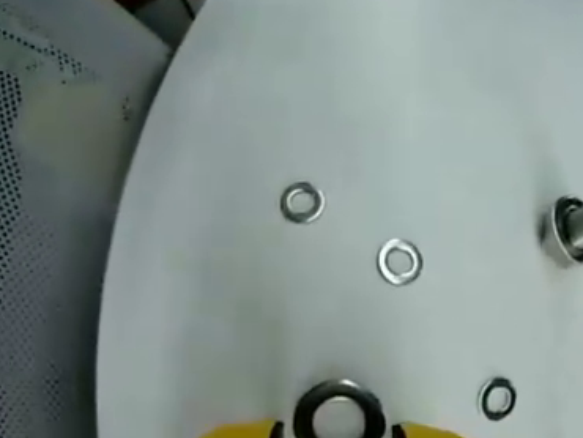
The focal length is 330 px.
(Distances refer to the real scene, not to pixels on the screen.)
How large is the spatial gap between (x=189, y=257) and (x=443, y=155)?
12.9 centimetres

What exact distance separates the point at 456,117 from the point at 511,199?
5.3 centimetres

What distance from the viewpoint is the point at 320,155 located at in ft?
0.513

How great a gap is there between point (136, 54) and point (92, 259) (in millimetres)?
131

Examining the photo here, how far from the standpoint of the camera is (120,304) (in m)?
0.140

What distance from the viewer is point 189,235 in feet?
0.487

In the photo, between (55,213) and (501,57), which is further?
(501,57)

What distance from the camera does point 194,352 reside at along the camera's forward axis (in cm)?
12.8

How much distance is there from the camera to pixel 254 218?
0.484 ft

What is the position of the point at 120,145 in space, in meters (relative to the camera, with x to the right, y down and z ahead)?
(-0.102, -0.047, 0.180)

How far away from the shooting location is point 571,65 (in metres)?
0.178

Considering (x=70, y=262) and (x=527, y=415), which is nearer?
(x=527, y=415)

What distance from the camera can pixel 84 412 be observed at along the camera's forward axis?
0.135 metres

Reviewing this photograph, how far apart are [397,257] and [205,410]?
0.103 m

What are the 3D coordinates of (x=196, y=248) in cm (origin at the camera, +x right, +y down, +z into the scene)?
(-4.3, 1.2, 14.6)

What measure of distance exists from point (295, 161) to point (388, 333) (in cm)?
8.7

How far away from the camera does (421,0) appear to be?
207mm

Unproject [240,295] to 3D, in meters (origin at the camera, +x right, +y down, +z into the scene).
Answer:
(-0.022, 0.031, 0.135)

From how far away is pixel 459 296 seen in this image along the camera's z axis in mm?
125

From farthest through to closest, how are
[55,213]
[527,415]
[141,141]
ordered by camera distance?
[141,141], [55,213], [527,415]

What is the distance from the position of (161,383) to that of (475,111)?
20.9cm

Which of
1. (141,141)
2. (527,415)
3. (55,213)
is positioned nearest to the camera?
(527,415)

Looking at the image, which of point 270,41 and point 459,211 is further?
point 270,41
